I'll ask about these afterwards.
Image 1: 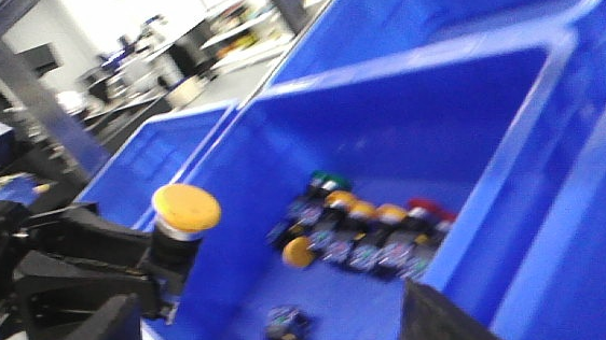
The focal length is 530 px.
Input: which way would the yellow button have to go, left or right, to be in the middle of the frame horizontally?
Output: right
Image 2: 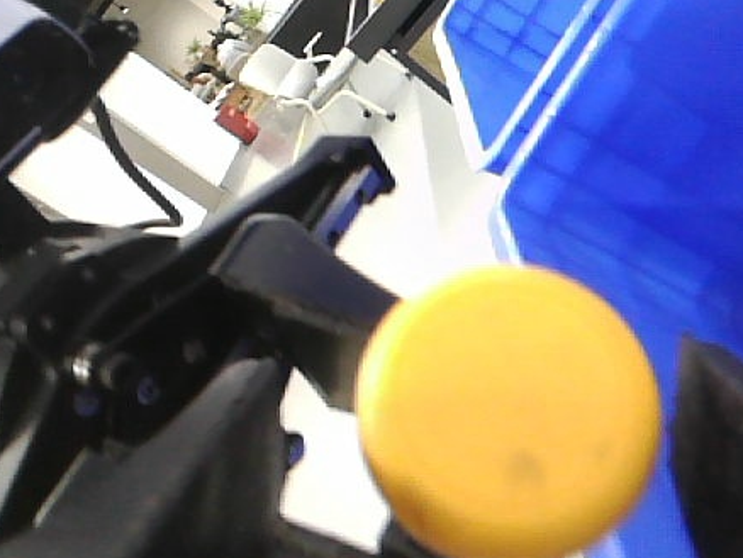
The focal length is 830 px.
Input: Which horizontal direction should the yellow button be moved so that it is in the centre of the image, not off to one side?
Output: left
